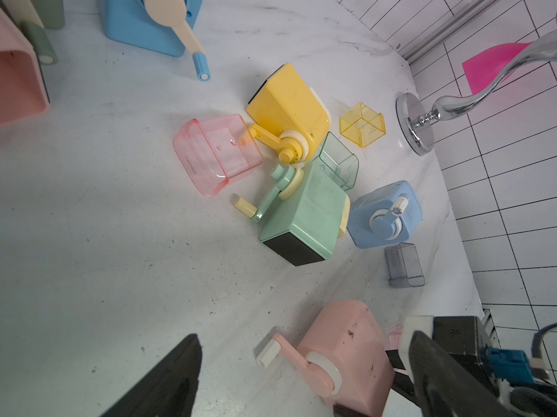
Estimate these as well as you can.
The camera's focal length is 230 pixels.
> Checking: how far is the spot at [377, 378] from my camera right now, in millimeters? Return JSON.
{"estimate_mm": 203}
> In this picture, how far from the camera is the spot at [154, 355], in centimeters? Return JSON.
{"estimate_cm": 16.0}
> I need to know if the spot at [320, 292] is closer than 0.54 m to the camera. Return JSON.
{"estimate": true}
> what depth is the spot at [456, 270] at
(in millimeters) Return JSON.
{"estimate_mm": 521}
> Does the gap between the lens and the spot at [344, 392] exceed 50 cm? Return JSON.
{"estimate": false}
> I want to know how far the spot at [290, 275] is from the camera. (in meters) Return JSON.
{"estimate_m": 0.242}
